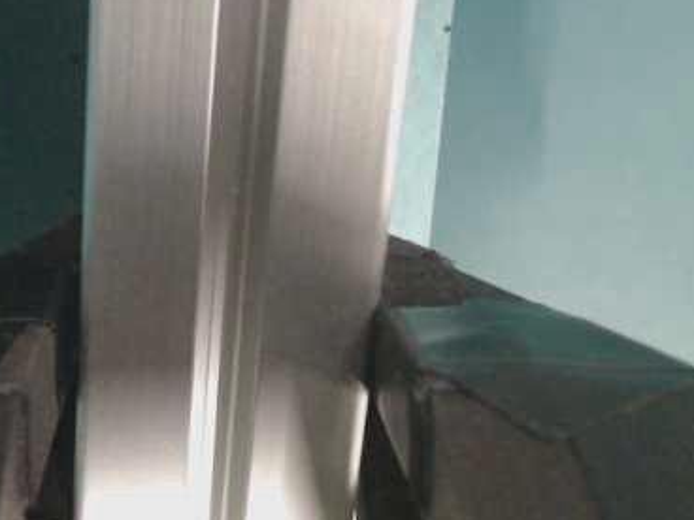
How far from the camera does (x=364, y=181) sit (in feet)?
0.360

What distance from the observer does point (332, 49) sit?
10.5 centimetres

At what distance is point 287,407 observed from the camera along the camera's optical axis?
116mm

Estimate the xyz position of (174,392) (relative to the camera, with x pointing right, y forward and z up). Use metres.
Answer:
(-0.016, 0.114, -0.013)

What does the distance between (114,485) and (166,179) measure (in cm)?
3.1

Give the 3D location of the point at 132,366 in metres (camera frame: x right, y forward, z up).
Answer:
(-0.020, 0.113, -0.010)

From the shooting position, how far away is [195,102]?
0.106m

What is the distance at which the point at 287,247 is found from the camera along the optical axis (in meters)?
0.110

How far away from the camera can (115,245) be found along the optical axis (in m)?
0.109

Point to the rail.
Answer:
[238, 125]

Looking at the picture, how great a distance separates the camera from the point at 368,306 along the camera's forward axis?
0.113 meters

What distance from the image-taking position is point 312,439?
0.117 metres
